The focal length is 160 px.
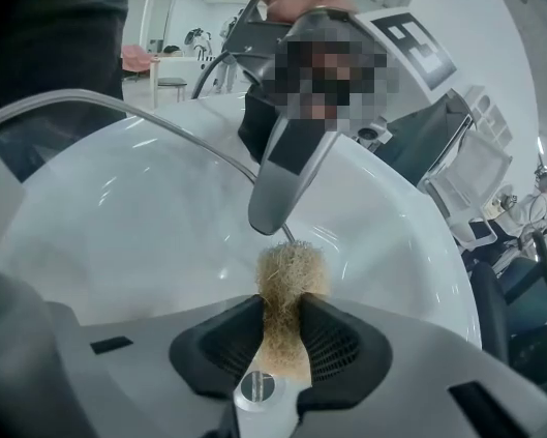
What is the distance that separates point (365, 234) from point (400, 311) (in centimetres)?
10.9

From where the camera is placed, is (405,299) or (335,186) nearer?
(405,299)

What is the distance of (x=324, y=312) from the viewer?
0.07 m

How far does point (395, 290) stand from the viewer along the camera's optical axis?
12.9 centimetres

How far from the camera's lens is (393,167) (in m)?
0.96

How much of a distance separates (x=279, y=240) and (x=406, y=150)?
1.26 metres

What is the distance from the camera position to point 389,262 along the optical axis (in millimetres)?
157

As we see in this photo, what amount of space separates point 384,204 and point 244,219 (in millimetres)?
184

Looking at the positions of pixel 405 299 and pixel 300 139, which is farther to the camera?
pixel 405 299

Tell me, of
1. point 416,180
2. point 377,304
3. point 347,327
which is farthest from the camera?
point 416,180

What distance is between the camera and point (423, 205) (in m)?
0.20

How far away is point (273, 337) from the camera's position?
10.0 centimetres

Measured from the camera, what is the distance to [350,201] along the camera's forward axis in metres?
0.19

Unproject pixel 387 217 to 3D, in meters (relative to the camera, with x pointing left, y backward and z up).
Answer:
(-0.152, -0.180, 0.001)

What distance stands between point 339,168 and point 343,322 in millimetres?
177

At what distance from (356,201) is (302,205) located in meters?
0.07

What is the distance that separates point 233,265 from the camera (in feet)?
0.53

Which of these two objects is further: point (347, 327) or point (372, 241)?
point (372, 241)

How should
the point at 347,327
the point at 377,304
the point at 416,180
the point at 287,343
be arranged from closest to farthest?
1. the point at 347,327
2. the point at 287,343
3. the point at 377,304
4. the point at 416,180

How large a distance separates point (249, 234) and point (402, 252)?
0.18 meters

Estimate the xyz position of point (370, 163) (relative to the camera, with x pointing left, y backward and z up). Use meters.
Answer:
(-0.151, -0.211, 0.087)

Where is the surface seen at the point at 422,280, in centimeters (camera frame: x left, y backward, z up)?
(-14.6, -11.2, -6.2)

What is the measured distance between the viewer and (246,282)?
0.16 metres
